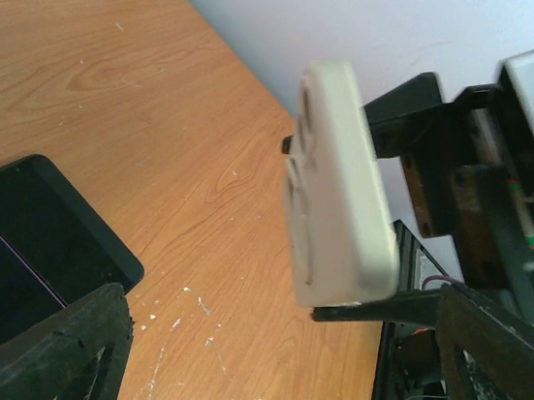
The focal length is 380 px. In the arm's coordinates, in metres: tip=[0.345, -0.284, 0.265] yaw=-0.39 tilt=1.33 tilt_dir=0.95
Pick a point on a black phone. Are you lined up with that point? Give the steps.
Black phone: at (44, 250)
Going straight down, the gripper lands: below the picture
Gap right in the picture ~ -0.036 m
Gap up in the picture ~ 0.125 m
Picture right, in the arm's axes = (cos(yaw), sin(yaw)) = (cos(-0.39), sin(-0.39)) = (0.925, -0.380)
Picture up, in the arm's axes = (-sin(yaw), cos(yaw)) = (0.380, 0.925)
Move = gap right * picture right + gap up * picture up = -0.036 * (0.925, -0.380) + 0.125 * (0.380, 0.925) = (0.014, 0.129) m
New position = tip + move = (0.345, -0.284) + (0.014, 0.129) = (0.359, -0.155) m
Length of the move = sqrt(0.014**2 + 0.129**2) = 0.130 m
Lined up (within 0.02 m)? 0.130 >= 0.02, so no
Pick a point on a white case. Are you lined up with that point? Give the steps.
White case: at (343, 240)
Going straight down, the gripper lands: below the picture
Gap right in the picture ~ 0.013 m
Gap up in the picture ~ 0.019 m
Picture right, in the arm's axes = (cos(yaw), sin(yaw)) = (cos(-0.39), sin(-0.39)) = (0.925, -0.380)
Picture up, in the arm's axes = (-sin(yaw), cos(yaw)) = (0.380, 0.925)
Move = gap right * picture right + gap up * picture up = 0.013 * (0.925, -0.380) + 0.019 * (0.380, 0.925) = (0.019, 0.013) m
New position = tip + move = (0.345, -0.284) + (0.019, 0.013) = (0.364, -0.271) m
Length of the move = sqrt(0.019**2 + 0.013**2) = 0.023 m
Lined up (within 0.02 m)? 0.023 >= 0.02, so no
